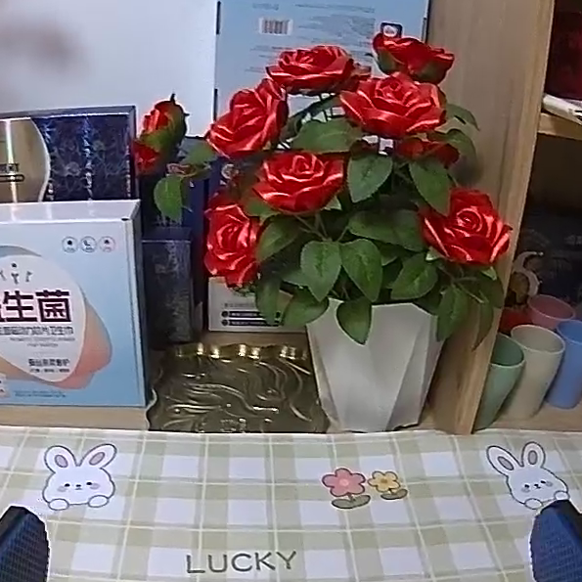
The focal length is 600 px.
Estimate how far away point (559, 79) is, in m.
0.700
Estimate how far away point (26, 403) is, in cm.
68.8
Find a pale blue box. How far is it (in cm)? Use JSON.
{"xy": [25, 296], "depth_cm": 62.2}
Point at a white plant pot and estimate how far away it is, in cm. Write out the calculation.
Position in the image: (374, 384)
Endpoints: (315, 368), (434, 367)
Size in pixels = sqrt((434 - 315)**2 + (368 - 367)**2) = 119 px
True size ~ 12.8 cm
Depth = focal length * true size / size in pixels = 600 * 12.8 / 119 = 64.5 cm
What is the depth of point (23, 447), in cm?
58.4
